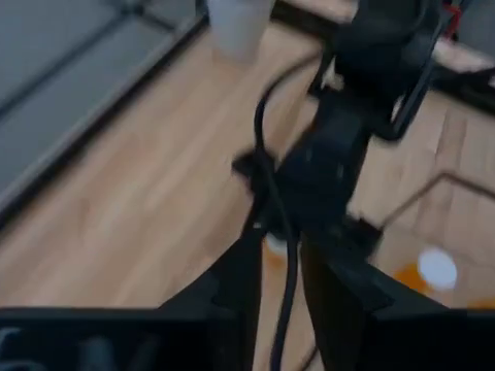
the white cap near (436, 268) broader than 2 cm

Yes.

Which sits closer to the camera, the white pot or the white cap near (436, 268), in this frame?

Depth-wise, of the white pot and the white cap near (436, 268), the nearer is the white cap.

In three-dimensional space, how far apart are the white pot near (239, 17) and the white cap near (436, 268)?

The 3D distance between the white pot near (239, 17) and the white cap near (436, 268) comes to 50.0 cm.

